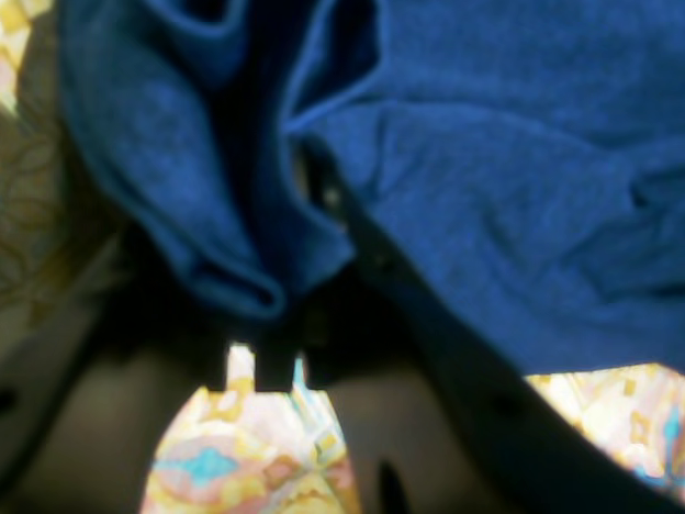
the spot at pixel column 36, row 111 z-depth (m) = 0.144
range to the T-shirt at column 543, row 85 (m) = 0.216
camera proximity the spot at pixel column 189, row 458 vs the spot at pixel column 621, row 335 = spot at pixel column 189, row 458
closer one (the spot at pixel column 195, row 254, the spot at pixel column 438, row 153) = spot at pixel column 195, row 254
depth at the spot at pixel column 425, row 215 (m) = 0.202
estimated depth of the spot at pixel column 36, row 19 (m) = 0.141
Euclidean the spot at pixel column 621, row 335–the T-shirt at column 543, row 85 (m) = 0.110
